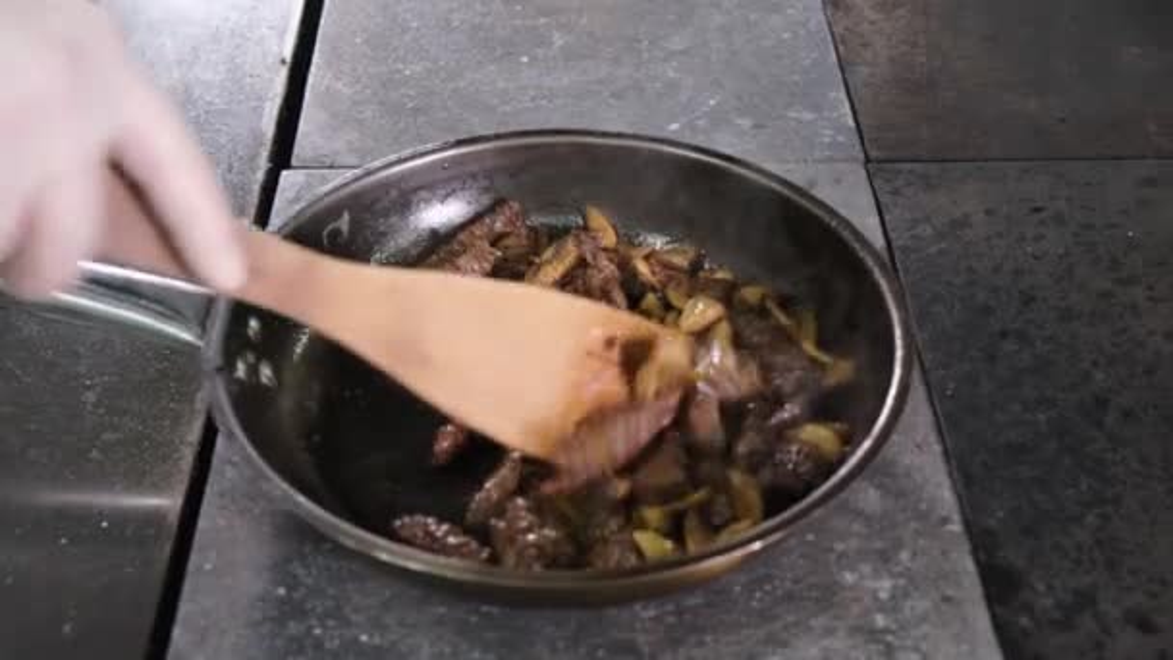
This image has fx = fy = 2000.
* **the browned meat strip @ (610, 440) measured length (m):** 0.064
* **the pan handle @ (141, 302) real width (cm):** 2.1
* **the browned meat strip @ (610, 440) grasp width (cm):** 2.1
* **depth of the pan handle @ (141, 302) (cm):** 76.9
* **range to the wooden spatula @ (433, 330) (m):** 0.777
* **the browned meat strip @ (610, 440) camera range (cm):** 76.9
